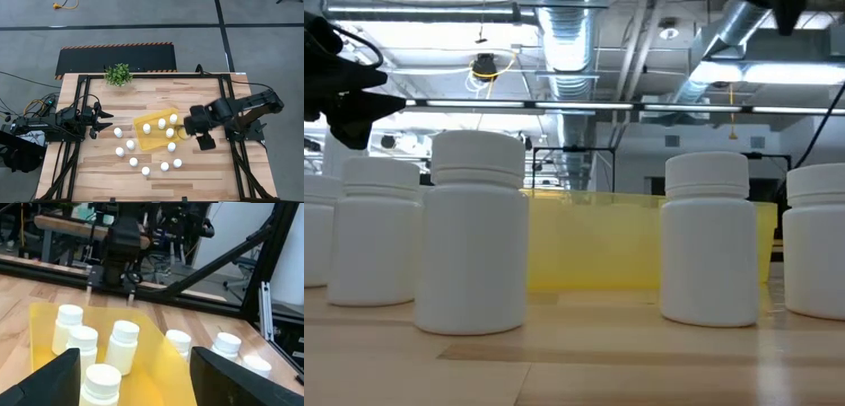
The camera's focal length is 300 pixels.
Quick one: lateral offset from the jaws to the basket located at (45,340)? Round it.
11cm to the left
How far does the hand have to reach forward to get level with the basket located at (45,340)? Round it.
Approx. 32cm
